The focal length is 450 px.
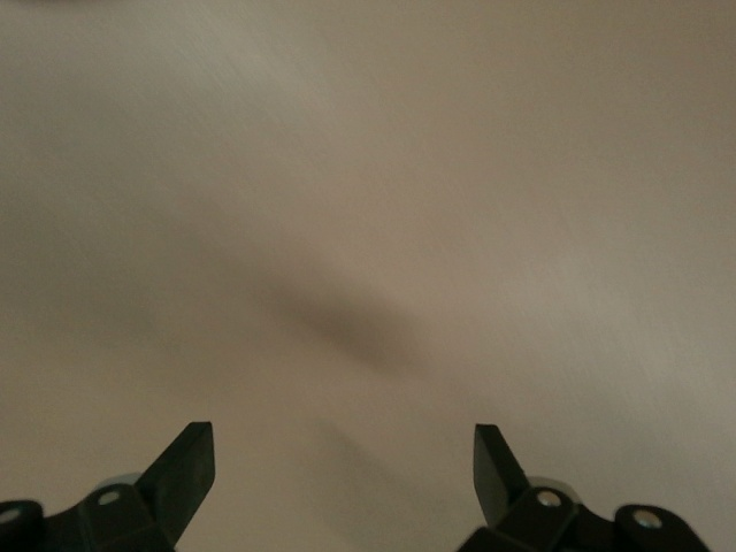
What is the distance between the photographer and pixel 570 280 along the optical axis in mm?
206

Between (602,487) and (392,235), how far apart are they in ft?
0.534

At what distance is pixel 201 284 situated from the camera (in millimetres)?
212

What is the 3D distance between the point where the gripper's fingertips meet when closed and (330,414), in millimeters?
56

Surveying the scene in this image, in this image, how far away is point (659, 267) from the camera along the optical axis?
20.4 cm

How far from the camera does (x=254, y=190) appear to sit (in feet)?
0.673

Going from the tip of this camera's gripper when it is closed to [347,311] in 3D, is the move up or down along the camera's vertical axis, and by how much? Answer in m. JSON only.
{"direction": "up", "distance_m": 0.048}

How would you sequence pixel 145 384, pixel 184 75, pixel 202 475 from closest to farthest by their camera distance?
pixel 202 475, pixel 184 75, pixel 145 384

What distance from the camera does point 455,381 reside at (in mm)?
215

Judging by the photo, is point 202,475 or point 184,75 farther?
point 184,75

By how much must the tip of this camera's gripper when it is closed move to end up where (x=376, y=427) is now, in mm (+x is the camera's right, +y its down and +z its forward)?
(13, 10, 55)

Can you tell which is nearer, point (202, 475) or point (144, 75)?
point (202, 475)

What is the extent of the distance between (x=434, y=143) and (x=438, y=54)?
3.8cm

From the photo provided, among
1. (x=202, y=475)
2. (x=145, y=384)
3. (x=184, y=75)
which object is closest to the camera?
(x=202, y=475)

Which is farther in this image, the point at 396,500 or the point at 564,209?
the point at 396,500

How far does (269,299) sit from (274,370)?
0.116ft

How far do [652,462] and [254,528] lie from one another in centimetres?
20.3

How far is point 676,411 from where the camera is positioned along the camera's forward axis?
0.700 feet

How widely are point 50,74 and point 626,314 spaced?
287 mm

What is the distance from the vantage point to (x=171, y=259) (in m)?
0.211

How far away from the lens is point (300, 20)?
195 mm

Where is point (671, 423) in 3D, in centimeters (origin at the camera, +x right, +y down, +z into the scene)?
(14.5, 6.9, 21.4)

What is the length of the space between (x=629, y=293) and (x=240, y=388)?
0.190m

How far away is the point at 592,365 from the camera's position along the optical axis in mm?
212

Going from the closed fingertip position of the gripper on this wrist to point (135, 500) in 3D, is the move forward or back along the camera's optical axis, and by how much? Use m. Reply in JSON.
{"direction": "back", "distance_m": 0.061}

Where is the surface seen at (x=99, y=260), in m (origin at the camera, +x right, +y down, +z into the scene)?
(-0.130, -0.010, 0.212)

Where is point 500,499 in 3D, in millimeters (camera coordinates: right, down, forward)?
(34, 58, 118)
